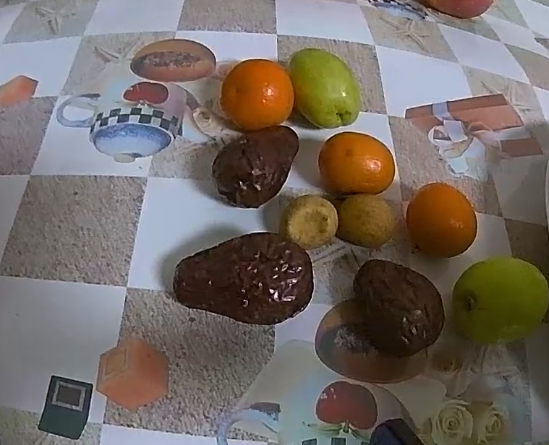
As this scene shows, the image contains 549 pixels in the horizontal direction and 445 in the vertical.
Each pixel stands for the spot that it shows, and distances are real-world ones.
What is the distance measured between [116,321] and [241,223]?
0.07 metres

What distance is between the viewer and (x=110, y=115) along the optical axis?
9.41 inches

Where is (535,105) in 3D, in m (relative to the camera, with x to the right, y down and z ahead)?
(0.199, -0.092, 0.285)

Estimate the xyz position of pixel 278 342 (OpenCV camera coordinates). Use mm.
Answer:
(2, 50, 183)

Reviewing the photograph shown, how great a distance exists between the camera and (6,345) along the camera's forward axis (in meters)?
0.16

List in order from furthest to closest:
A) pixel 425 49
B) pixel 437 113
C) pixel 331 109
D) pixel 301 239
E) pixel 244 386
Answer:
pixel 425 49, pixel 437 113, pixel 331 109, pixel 301 239, pixel 244 386

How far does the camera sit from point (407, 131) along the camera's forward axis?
0.843 feet

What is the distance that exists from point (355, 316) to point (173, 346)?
8.1cm

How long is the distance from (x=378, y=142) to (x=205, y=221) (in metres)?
0.09

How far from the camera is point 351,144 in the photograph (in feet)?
0.67

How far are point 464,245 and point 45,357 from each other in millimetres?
196

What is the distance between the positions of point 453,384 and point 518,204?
12.3 centimetres

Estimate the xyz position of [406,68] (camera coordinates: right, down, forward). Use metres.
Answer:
(0.093, -0.105, 0.281)

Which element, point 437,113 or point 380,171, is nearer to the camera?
point 380,171

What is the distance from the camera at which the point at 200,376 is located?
0.560 feet

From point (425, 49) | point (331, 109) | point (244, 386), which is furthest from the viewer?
point (425, 49)

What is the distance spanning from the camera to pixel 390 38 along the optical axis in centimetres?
29.7

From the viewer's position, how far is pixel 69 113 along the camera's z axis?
238mm

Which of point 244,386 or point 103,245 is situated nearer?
point 244,386

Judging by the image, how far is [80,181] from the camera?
0.21m

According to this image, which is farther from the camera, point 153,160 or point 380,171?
point 153,160

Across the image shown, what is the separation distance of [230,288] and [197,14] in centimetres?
21.7

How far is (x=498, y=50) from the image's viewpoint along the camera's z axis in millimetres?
319
